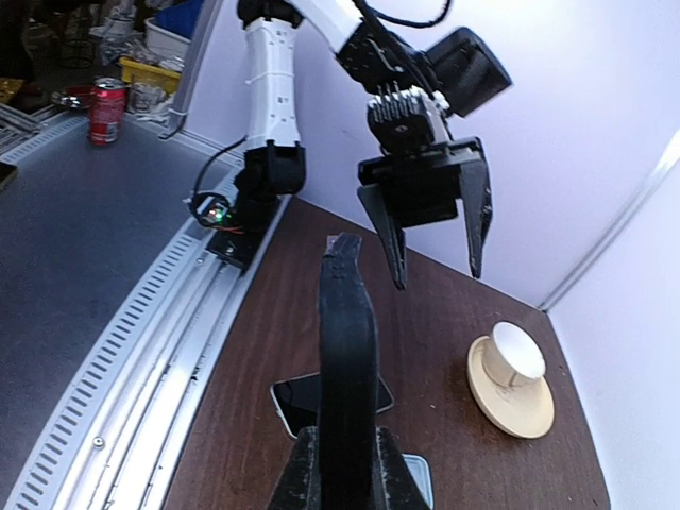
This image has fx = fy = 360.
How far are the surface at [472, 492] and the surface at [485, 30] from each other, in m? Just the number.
0.733
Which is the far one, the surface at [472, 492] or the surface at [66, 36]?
surface at [66, 36]
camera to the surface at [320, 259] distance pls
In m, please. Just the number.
0.586
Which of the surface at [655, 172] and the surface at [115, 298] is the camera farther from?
surface at [655, 172]
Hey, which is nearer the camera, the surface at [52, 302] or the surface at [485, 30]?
surface at [52, 302]
